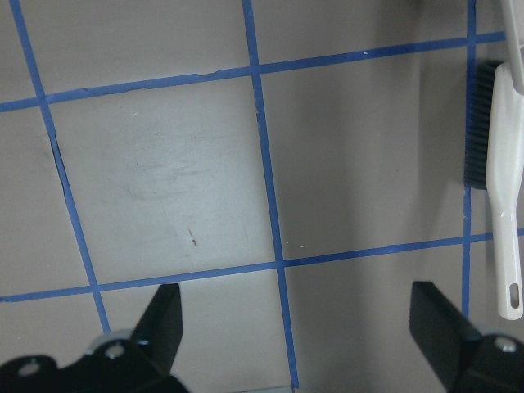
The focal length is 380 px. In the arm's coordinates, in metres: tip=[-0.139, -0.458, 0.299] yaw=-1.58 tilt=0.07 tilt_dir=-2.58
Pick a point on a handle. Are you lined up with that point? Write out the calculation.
Handle: at (512, 29)
Where the gripper would land: (274, 160)
Gap right in the picture ≈ 0.218 m
Gap up in the picture ≈ 0.131 m
Picture right, in the arm's axes = (cos(yaw), sin(yaw)) = (cos(-1.58), sin(-1.58)) = (-0.009, -1.000)
Picture up, in the arm's axes = (-sin(yaw), cos(yaw)) = (1.000, -0.009)
Move = gap right * picture right + gap up * picture up = 0.218 * (-0.009, -1.000) + 0.131 * (1.000, -0.009) = (0.129, -0.219) m
New position = tip + move = (-0.139, -0.458) + (0.129, -0.219) = (-0.010, -0.677) m
Distance to move = sqrt(0.129^2 + (-0.219)^2) = 0.254 m
Lined up (within 0.02 m)? 0.254 >= 0.02, so no
